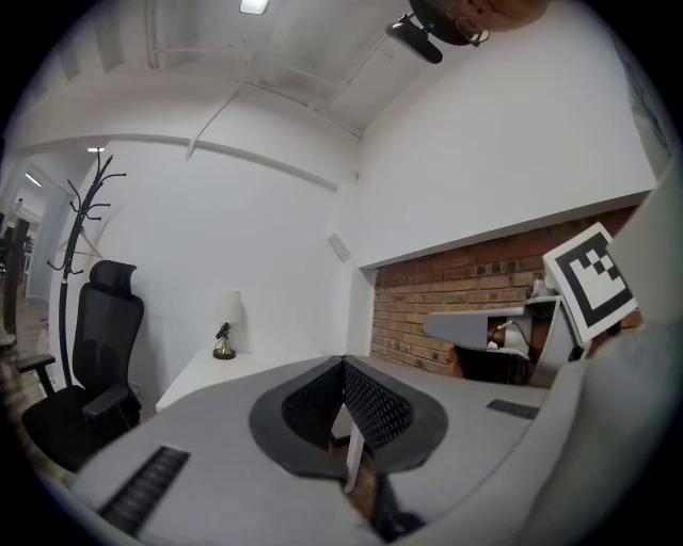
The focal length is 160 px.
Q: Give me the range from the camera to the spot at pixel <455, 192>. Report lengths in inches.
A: 25.6 in.
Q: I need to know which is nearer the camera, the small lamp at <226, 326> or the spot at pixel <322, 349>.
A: The small lamp at <226, 326>.
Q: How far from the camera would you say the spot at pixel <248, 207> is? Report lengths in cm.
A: 104.6 cm.
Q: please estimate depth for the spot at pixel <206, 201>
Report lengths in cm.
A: 89.3 cm.
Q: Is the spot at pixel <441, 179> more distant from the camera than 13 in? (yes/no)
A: Yes.
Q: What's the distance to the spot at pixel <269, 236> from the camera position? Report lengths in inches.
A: 43.4 in.
